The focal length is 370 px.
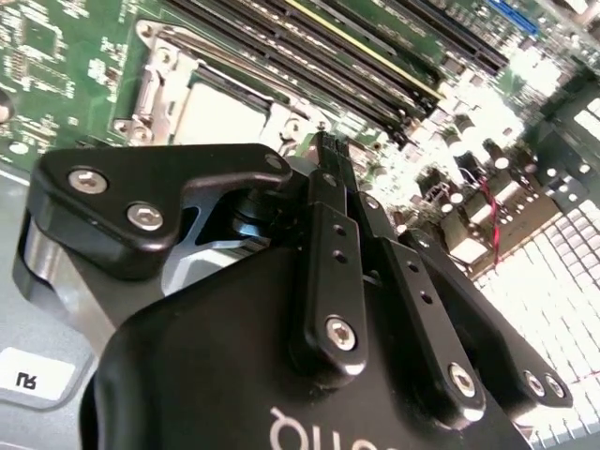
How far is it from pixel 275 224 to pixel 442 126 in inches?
4.88

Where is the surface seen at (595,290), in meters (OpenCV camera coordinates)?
(0.124, 0.028, 0.153)

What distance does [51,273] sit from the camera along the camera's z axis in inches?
3.08

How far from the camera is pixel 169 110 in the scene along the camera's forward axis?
19.2 centimetres

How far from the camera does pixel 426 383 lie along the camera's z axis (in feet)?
0.236

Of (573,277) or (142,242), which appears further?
(573,277)

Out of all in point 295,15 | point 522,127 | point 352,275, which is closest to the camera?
point 352,275

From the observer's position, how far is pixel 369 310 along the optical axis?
90mm

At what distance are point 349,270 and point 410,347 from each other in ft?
0.069

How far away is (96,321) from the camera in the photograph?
2.75 inches

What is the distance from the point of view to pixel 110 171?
0.081 meters

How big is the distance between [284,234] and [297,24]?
0.104 m

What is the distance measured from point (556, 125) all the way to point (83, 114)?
25.0 centimetres

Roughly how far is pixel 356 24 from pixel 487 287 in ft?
0.500

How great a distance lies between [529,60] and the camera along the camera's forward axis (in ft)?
0.563

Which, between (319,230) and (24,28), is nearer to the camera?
(319,230)

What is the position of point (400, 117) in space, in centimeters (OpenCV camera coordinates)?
(5.2, -5.4, 18.8)

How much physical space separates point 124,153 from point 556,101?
200 millimetres

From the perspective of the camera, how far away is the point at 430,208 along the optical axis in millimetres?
231

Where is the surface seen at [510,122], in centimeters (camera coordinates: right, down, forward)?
(11.1, -5.3, 19.2)

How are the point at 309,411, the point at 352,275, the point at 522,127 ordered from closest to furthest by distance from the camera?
1. the point at 309,411
2. the point at 352,275
3. the point at 522,127

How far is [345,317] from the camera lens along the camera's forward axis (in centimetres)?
7.3

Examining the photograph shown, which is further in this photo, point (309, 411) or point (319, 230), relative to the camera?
point (319, 230)
